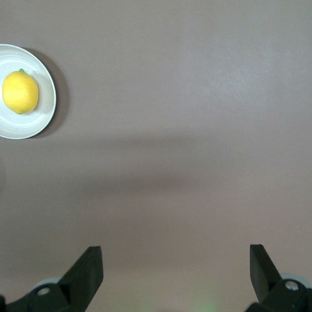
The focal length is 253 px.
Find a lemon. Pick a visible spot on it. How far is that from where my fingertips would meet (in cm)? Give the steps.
Where the fingertips would meet: pixel (176, 248), depth ≈ 16.4 cm
Lemon: pixel (21, 91), depth ≈ 50.7 cm
Forward = object depth - fingertip depth = 50.7 - 16.4 = 34.3 cm
Right of the fingertips ≈ -33.9 cm
Down from the fingertips ≈ -19.2 cm
Total distance = sqrt(forward^2 + right^2 + down^2) = sqrt(34.3^2 + (-33.9)^2 + (-19.2)^2) = 51.9 cm
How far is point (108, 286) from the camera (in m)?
0.66
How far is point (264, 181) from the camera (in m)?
0.59
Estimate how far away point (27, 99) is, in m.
0.52
